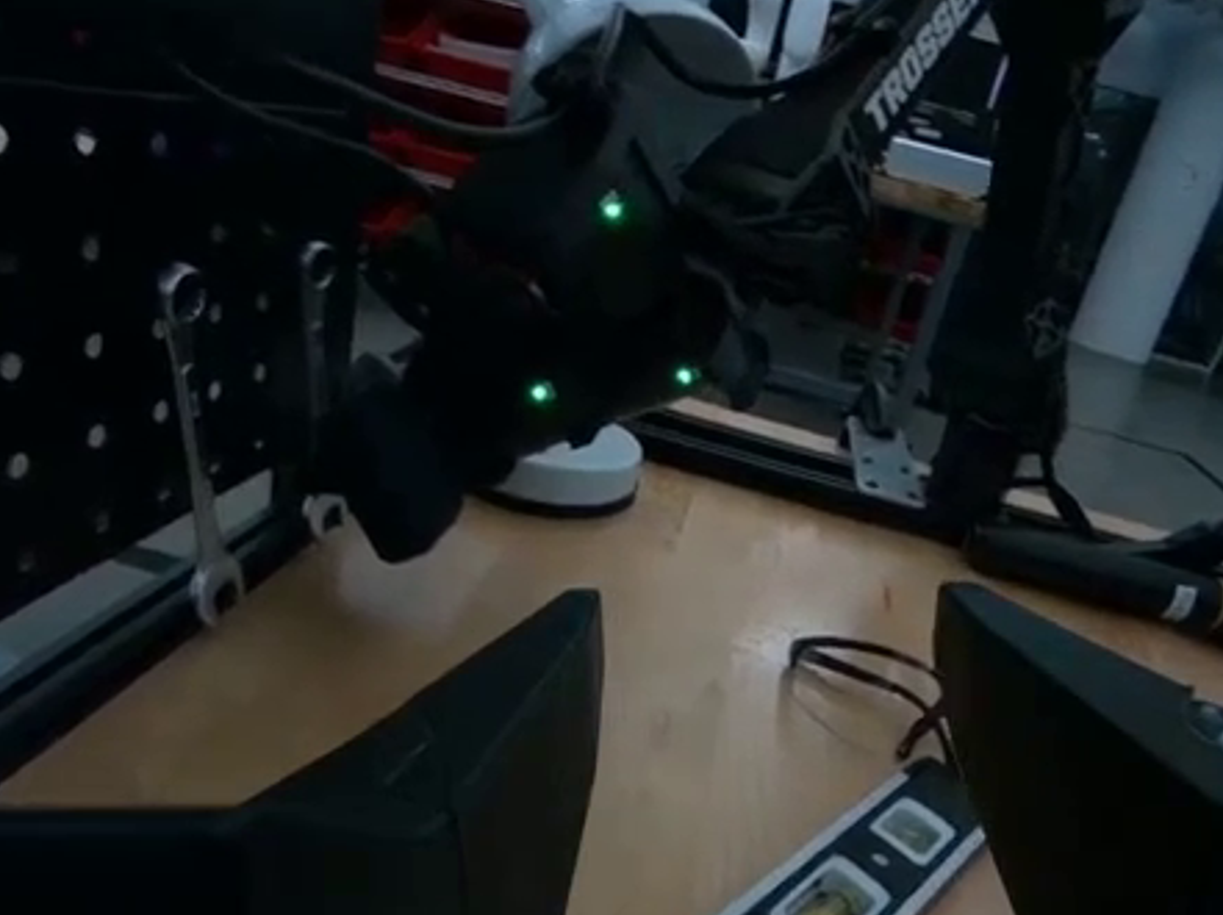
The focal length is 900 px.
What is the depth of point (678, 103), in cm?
38.4
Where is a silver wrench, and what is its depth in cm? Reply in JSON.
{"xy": [214, 589], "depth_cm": 35.5}
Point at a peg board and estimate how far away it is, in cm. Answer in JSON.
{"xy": [4, 198], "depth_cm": 24.5}
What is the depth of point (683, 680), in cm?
41.4
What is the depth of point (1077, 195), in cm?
53.5
